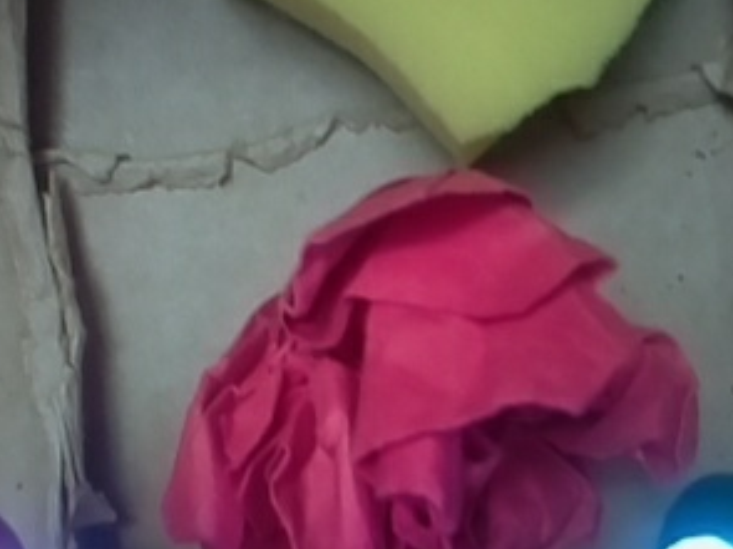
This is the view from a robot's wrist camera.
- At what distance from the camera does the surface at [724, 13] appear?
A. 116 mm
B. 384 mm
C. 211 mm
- A. 116 mm
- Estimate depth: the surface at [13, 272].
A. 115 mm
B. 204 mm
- A. 115 mm
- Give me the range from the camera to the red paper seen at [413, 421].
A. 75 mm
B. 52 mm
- A. 75 mm
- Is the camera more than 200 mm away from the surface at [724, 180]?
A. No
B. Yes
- A. No
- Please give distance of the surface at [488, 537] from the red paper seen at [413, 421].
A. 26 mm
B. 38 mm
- A. 26 mm
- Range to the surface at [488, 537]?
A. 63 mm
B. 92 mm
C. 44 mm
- B. 92 mm
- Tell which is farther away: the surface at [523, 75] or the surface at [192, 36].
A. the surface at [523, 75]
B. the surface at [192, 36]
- B. the surface at [192, 36]
